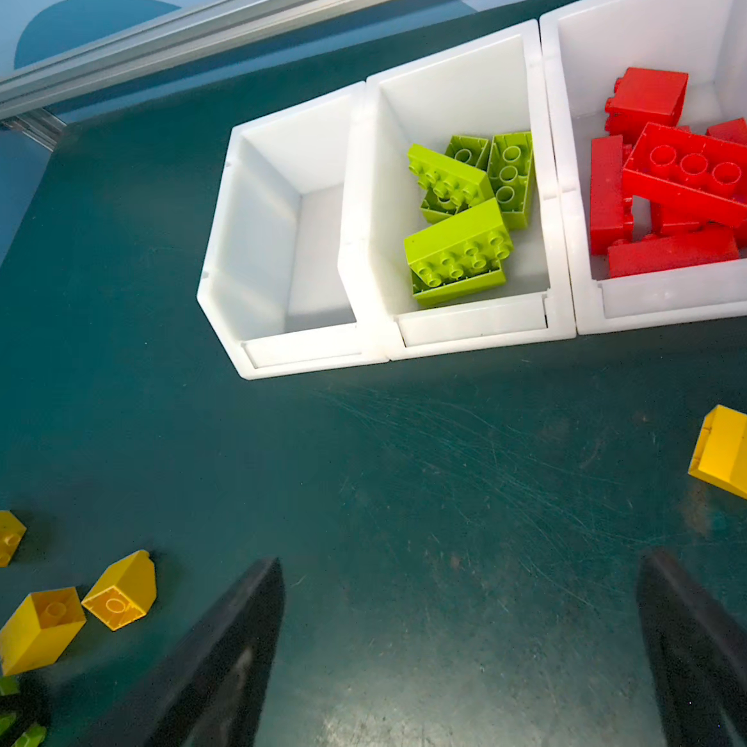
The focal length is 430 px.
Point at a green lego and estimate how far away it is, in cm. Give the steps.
Location: (511, 164)
Endpoints: (509, 134), (514, 229)
Size in pixels = sqrt((514 - 509)^2 + (229 - 134)^2) = 95 px
Real size ≈ 6.9 cm
Distance from the camera = focal length * real size / size in pixels = 430 * 6.9 / 95 = 31.2 cm
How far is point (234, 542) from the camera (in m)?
0.313
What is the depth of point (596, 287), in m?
0.232
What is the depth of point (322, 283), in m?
0.359
